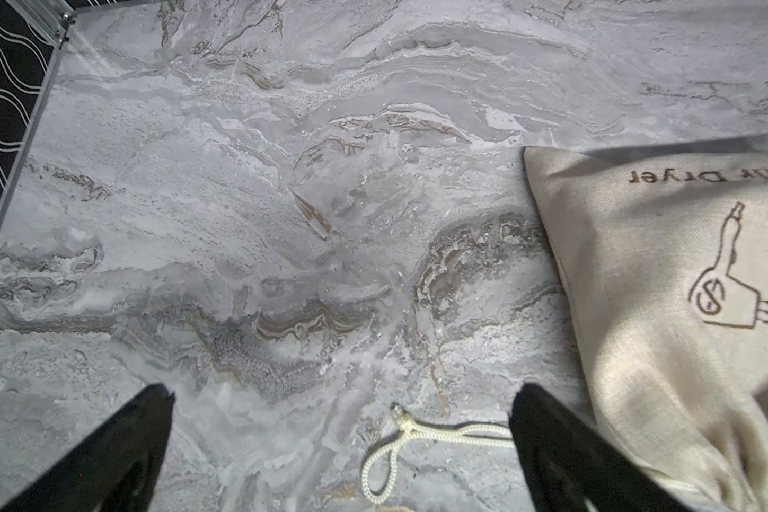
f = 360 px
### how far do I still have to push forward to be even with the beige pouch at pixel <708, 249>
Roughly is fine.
That'd be 0.10 metres.

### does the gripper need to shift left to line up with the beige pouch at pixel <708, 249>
no

